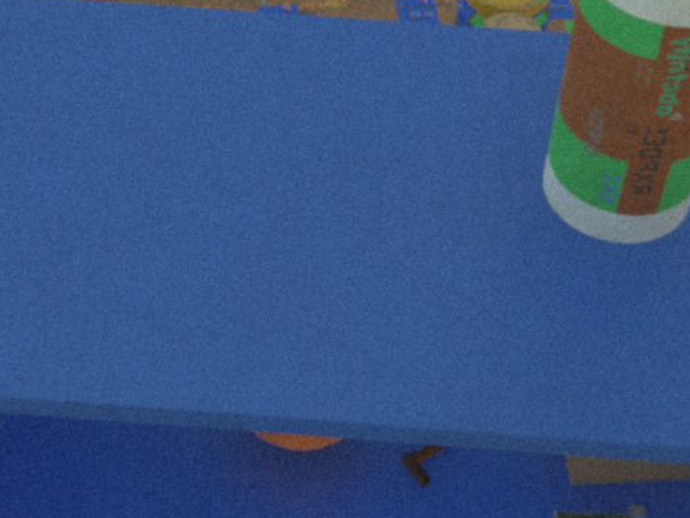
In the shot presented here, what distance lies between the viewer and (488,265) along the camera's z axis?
448 mm

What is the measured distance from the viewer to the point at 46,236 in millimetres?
453

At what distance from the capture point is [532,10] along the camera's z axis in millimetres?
791

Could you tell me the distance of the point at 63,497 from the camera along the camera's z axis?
1.787ft

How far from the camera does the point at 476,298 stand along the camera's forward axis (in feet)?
1.438

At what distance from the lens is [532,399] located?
0.411m

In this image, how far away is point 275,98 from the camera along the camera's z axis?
1.647 ft

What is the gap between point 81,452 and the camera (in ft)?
1.834

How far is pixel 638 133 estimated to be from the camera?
1.358 feet
